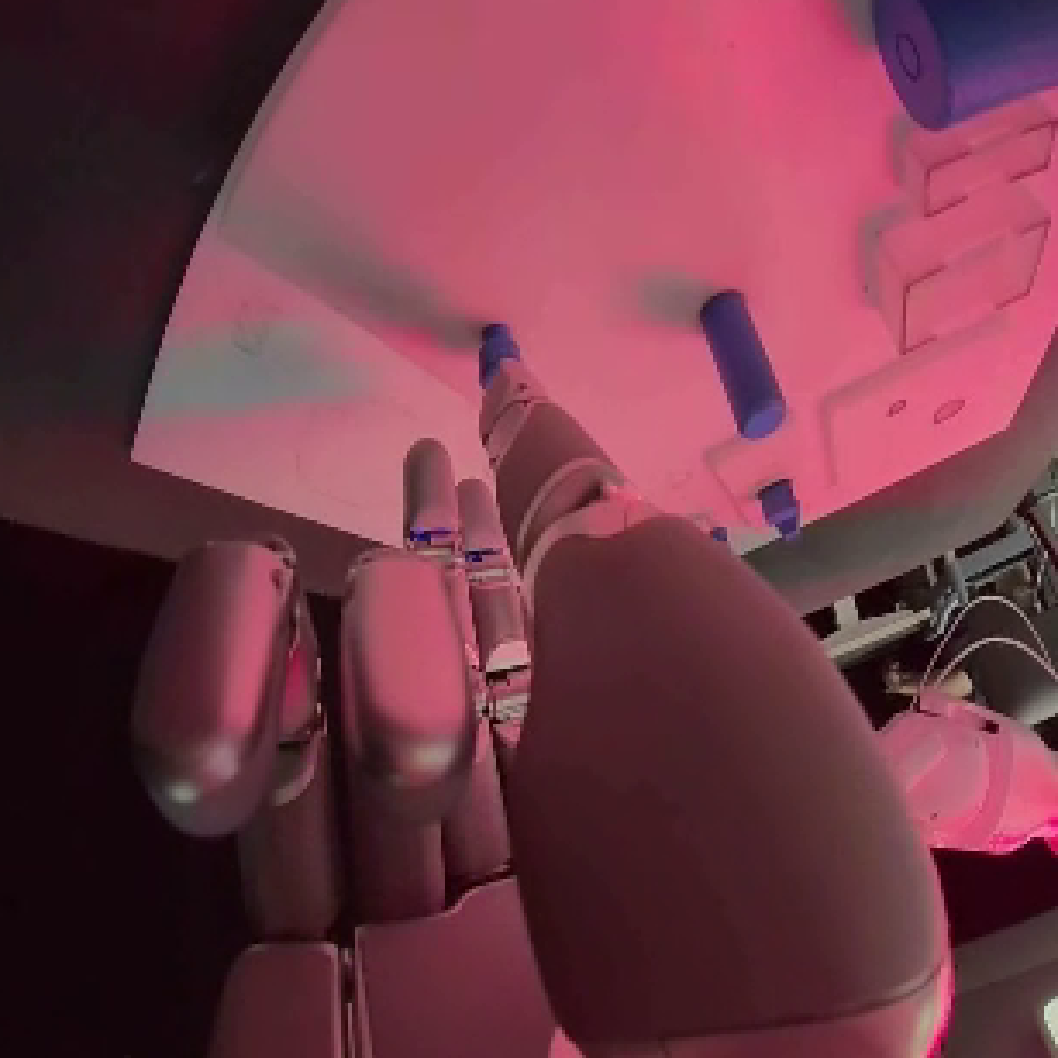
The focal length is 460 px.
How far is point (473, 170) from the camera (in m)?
0.094
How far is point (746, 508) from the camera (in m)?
0.291
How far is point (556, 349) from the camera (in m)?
0.154
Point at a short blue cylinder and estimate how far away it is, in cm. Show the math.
Position in the image: (749, 380)
Edges: (719, 294), (768, 434)
Apparent size = √((768 − 719)² + (434 − 294)²) = 148 px
Physical size ≈ 4.2 cm
Depth = focal length × physical size / apparent size = 460 × 4.2 / 148 = 13.1 cm
